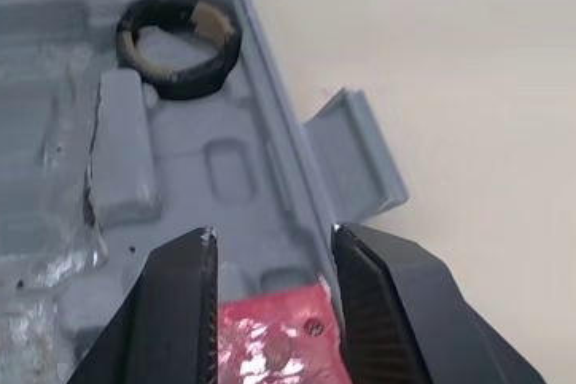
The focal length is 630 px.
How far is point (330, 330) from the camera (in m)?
0.150
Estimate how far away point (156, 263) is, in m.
0.083
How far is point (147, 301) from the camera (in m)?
0.074
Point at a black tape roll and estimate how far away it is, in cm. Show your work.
Position in the image: (177, 13)
Edge pixels: (125, 11), (226, 76)
Apparent span = √((226 − 125)² + (76 − 11)²) = 120 px
Real span ≈ 4.5 cm
Distance from the camera = focal length × real span / apparent span = 630 × 4.5 / 120 = 23.6 cm
